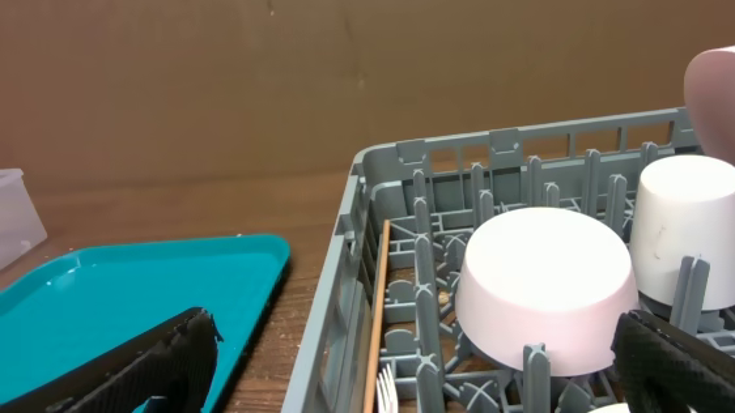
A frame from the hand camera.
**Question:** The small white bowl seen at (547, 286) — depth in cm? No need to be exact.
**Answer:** 23

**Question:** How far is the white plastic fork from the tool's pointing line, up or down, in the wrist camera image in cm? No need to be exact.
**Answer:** 16 down

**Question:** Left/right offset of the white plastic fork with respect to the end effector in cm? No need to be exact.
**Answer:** 2 to the left

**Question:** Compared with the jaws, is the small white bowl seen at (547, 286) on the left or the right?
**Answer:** right

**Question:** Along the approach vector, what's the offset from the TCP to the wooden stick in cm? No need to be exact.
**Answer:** 29

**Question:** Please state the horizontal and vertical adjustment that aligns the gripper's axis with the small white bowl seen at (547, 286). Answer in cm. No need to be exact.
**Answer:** 7 to the right; 8 down

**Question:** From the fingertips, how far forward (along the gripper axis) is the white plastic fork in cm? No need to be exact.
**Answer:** 12

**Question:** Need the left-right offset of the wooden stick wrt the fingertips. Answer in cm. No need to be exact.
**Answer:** 3 to the left

